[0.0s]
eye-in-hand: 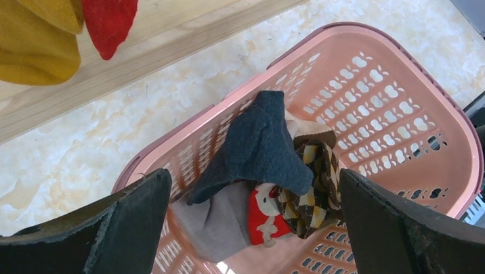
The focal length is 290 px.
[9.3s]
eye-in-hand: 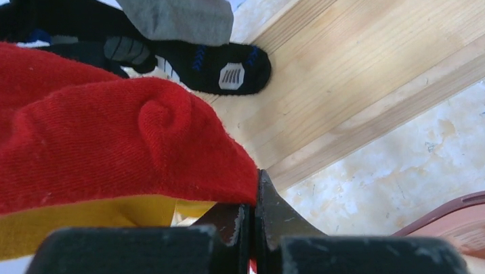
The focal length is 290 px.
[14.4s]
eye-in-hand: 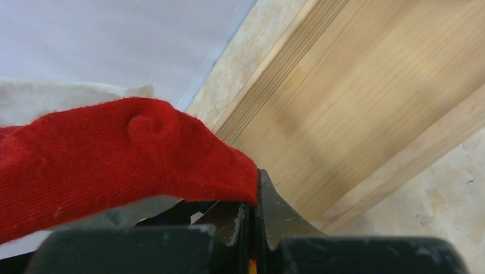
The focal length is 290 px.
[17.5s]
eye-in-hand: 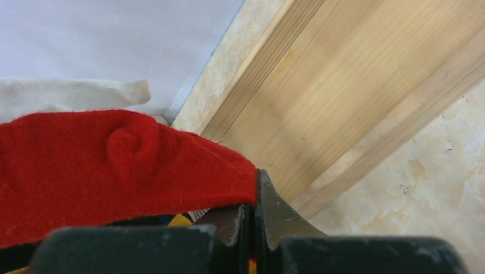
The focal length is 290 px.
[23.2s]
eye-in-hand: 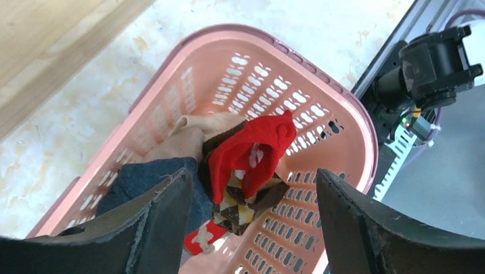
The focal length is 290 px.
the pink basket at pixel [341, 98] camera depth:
248 mm.
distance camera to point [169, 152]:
305 mm.
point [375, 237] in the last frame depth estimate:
75 mm.
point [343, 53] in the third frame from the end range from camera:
373 mm.
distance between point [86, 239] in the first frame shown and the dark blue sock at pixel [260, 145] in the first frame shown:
156 mm.
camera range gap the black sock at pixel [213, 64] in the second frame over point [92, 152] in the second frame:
347 mm.
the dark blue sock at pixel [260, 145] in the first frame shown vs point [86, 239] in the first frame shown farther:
The dark blue sock at pixel [260, 145] in the first frame shown.
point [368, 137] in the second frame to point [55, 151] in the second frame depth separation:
261 mm.
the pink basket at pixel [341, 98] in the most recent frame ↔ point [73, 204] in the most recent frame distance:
221 mm.
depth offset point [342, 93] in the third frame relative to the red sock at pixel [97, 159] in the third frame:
283 mm.
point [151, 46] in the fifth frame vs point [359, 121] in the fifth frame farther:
Point [151, 46] in the fifth frame.
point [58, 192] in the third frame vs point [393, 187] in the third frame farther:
Point [393, 187] in the third frame.
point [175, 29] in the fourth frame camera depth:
577 mm.
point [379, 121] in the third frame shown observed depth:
329 mm.
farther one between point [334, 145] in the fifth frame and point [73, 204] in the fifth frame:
Point [334, 145] in the fifth frame.
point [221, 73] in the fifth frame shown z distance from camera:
296 mm.
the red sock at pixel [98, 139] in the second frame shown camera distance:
85 mm.
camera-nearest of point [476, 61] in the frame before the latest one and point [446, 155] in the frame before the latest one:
Point [476, 61] in the frame before the latest one.
